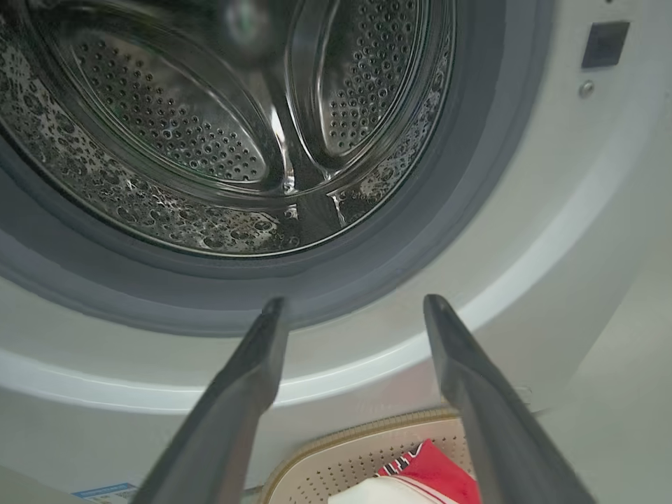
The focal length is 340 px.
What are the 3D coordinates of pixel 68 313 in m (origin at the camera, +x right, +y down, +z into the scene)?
(-0.184, 0.042, 0.237)

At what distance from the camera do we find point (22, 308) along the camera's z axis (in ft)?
0.75

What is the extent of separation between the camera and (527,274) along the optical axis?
26.6 centimetres

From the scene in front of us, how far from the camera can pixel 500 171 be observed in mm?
215

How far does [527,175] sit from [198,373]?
0.29 metres

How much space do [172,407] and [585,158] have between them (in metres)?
0.36

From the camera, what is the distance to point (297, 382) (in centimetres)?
31.6

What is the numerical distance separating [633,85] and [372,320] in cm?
22.5

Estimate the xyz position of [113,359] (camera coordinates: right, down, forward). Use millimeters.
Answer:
(-169, 82, 259)

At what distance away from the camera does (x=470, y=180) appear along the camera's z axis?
0.718ft

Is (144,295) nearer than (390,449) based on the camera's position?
Yes

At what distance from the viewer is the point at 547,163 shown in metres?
0.21

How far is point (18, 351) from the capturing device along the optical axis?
233 millimetres

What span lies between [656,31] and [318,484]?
0.47 meters

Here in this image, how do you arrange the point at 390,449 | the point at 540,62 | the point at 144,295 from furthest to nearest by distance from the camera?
the point at 390,449 → the point at 144,295 → the point at 540,62

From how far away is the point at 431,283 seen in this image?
266mm

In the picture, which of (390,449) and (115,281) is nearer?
(115,281)

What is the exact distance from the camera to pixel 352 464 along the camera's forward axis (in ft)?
1.23

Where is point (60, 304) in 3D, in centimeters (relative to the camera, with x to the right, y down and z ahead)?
(-18.4, 3.5, 23.1)

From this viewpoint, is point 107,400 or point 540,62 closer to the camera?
point 540,62

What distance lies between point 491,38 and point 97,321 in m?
0.30

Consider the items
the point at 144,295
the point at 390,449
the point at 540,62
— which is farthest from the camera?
the point at 390,449

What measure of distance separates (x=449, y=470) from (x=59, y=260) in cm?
38.3
